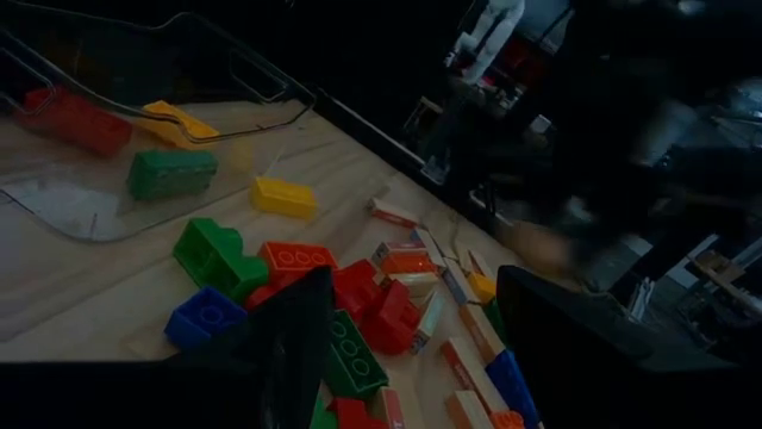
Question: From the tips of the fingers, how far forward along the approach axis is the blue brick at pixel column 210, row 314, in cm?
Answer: Depth-wise, along the approach, the blue brick at pixel column 210, row 314 lies in front of the fingers by 11.0 centimetres.

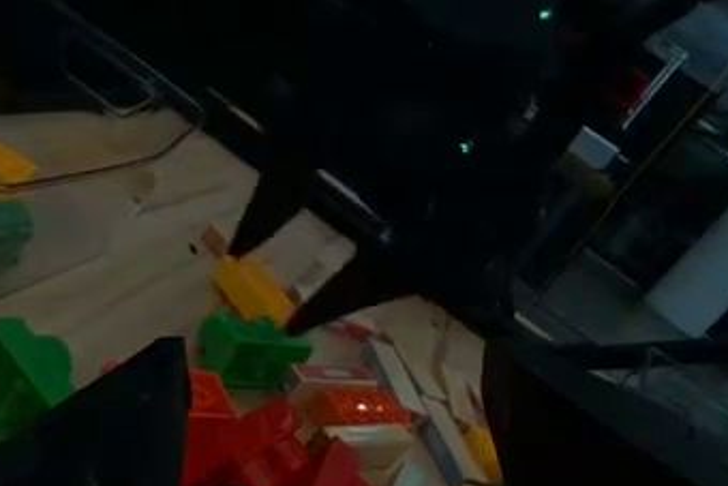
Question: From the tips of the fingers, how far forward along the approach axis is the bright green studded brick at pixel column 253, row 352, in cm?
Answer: Depth-wise, along the approach, the bright green studded brick at pixel column 253, row 352 lies in front of the fingers by 27.1 centimetres.

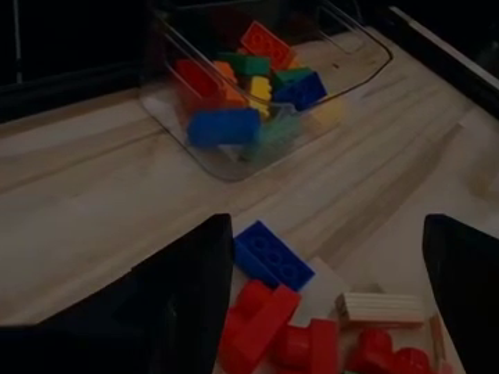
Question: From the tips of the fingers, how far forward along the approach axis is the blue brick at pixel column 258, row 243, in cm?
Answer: Depth-wise, along the approach, the blue brick at pixel column 258, row 243 lies in front of the fingers by 22.1 centimetres.

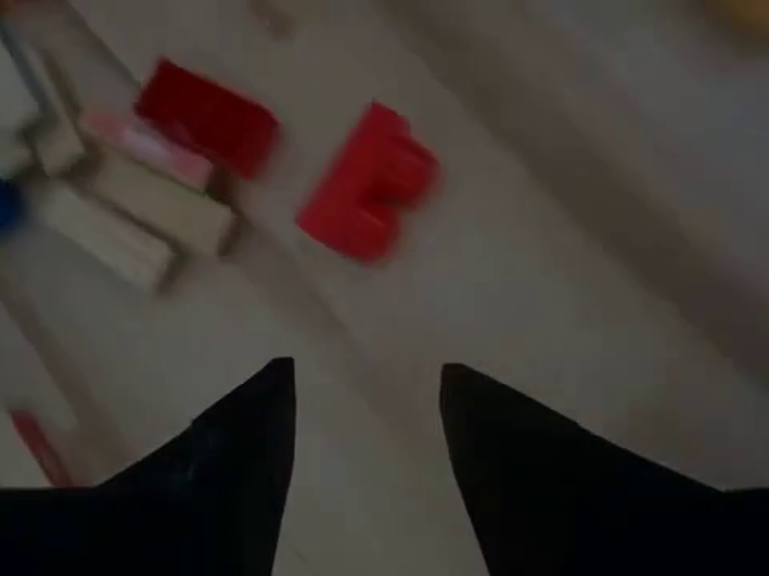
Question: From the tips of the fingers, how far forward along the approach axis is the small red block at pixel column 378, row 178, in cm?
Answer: Depth-wise, along the approach, the small red block at pixel column 378, row 178 lies in front of the fingers by 12.8 centimetres.

